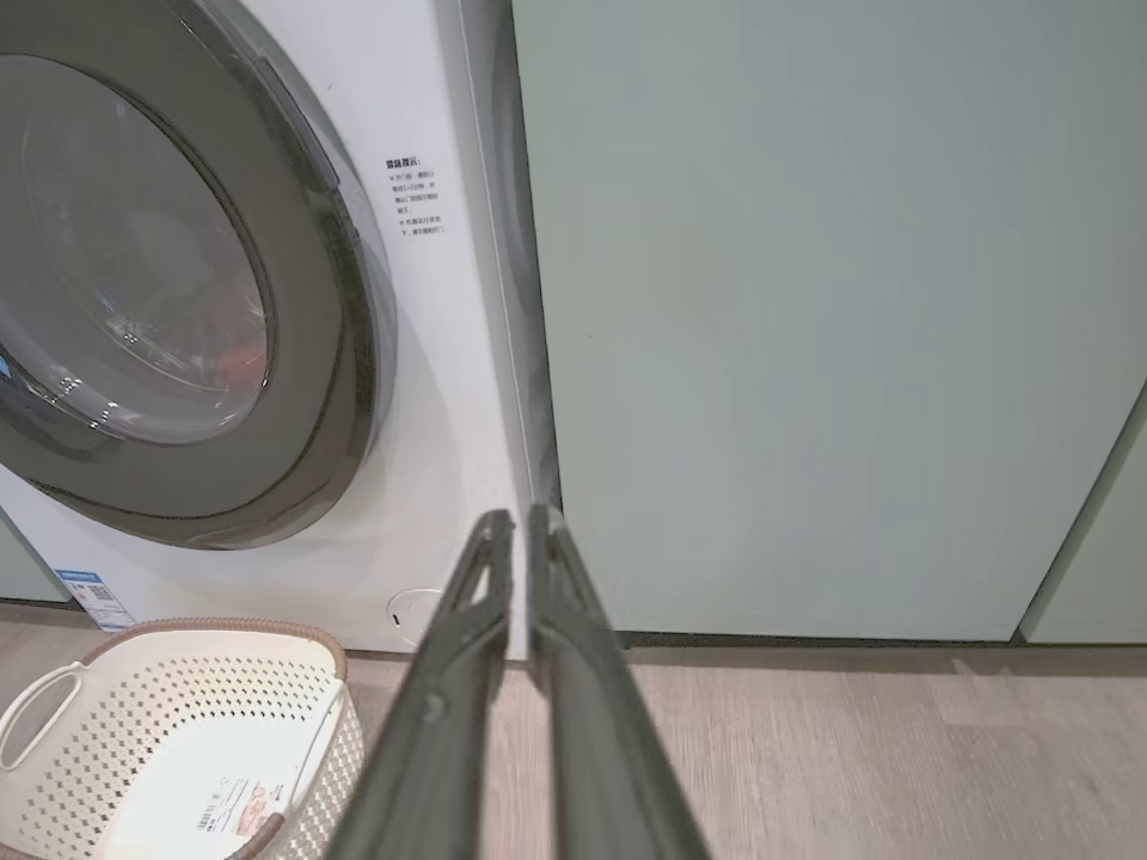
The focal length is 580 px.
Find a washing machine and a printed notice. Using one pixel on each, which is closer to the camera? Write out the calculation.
Washing machine: pixel (158, 213), depth ≈ 42.7 cm
Printed notice: pixel (412, 177), depth ≈ 36.4 cm
Compare the depths: 36.4 < 42.7
Closer: printed notice
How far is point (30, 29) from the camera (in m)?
0.341
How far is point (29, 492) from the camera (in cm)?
61.2
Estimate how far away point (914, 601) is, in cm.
52.5
